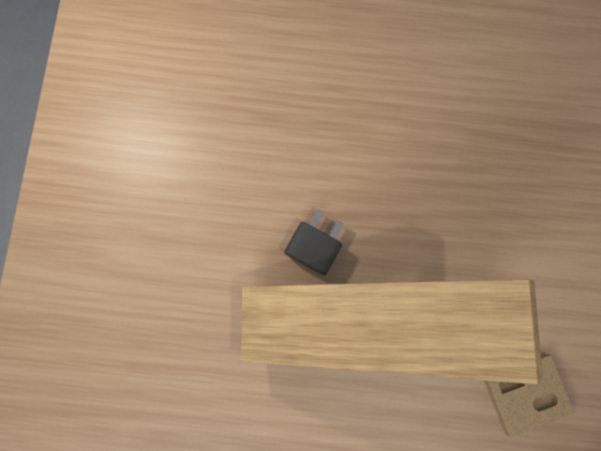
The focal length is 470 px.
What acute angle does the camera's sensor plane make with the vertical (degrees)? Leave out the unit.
81
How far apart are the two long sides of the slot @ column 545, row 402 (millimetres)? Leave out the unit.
12
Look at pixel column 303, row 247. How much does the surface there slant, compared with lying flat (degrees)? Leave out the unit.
0
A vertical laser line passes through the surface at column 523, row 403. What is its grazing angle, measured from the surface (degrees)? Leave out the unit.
90
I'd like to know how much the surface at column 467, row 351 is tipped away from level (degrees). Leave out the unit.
31
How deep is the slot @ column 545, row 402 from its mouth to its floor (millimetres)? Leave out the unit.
7
